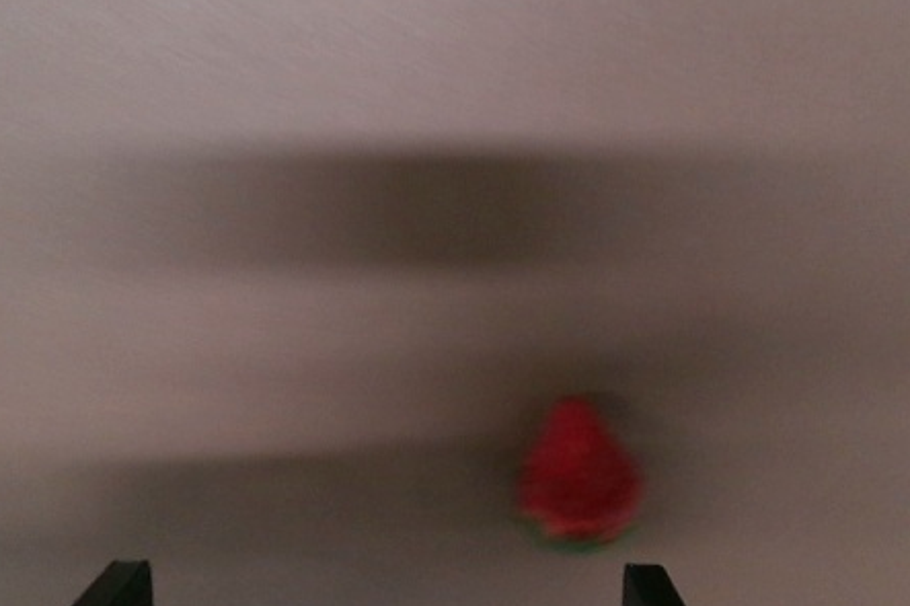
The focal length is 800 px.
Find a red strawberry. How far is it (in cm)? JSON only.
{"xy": [582, 485], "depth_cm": 19.1}
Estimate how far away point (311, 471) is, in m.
0.21
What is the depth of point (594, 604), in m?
0.23
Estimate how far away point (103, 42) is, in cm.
18.0
